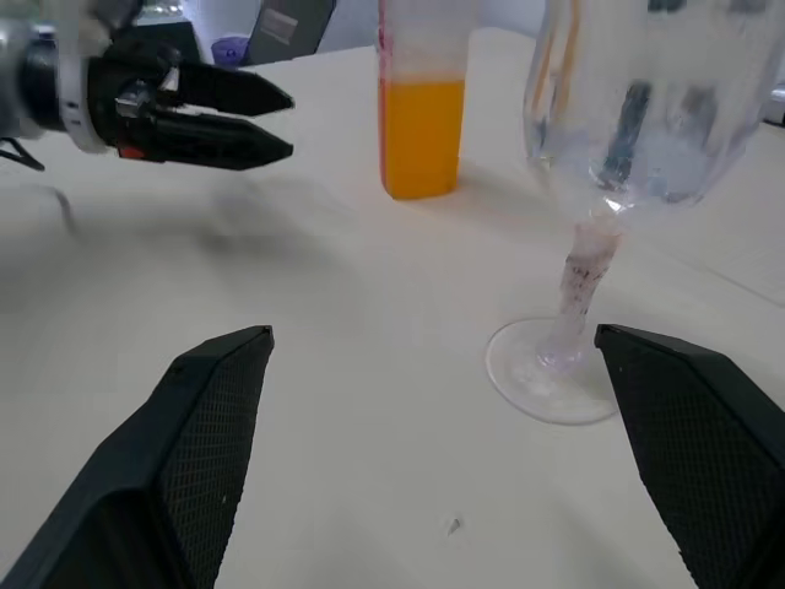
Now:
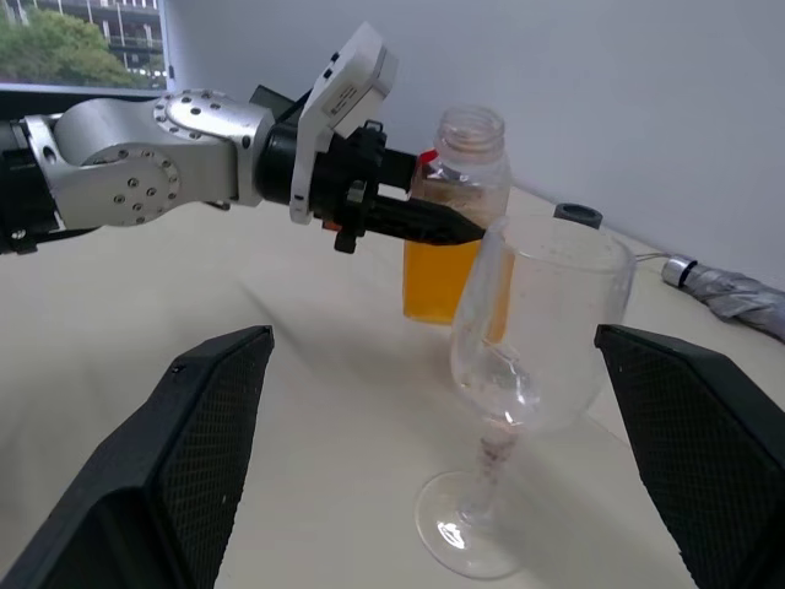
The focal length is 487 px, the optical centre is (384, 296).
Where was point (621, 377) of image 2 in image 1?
on the gripper
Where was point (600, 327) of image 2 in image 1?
on the gripper
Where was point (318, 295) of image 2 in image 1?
[354, 165]
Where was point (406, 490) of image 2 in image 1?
[473, 340]
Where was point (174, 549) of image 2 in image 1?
on the gripper
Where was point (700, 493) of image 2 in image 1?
on the gripper
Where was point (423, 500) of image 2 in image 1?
[494, 348]
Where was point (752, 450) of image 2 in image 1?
on the gripper
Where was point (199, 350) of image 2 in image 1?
on the gripper
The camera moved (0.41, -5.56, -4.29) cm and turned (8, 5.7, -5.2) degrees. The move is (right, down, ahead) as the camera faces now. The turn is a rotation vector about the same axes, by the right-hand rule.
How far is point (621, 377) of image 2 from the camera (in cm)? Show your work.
Match in image 1: it moves with the camera, so can't triangulate
Estimated depth ≈ 9.6 cm
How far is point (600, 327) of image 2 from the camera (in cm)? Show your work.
Match in image 1: it moves with the camera, so can't triangulate
Estimated depth ≈ 10.7 cm
